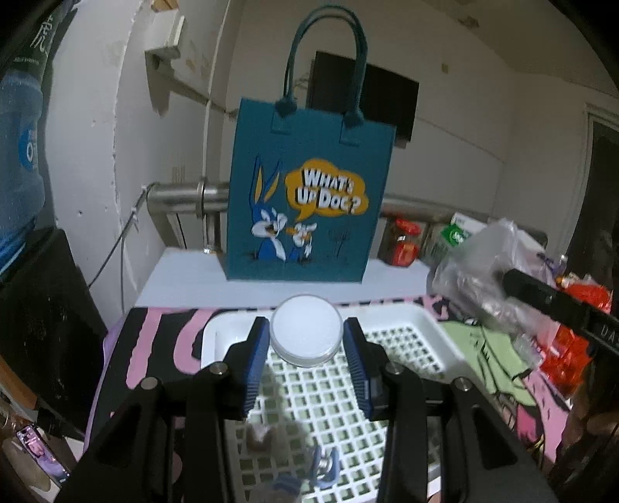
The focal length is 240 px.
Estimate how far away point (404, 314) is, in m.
0.337
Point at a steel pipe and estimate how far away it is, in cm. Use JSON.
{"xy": [186, 197], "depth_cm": 39.5}
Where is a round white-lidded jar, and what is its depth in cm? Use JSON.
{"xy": [306, 330], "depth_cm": 11.6}
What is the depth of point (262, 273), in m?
0.409
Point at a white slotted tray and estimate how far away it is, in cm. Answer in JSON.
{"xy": [422, 317], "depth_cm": 32.8}
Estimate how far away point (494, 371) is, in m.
0.260
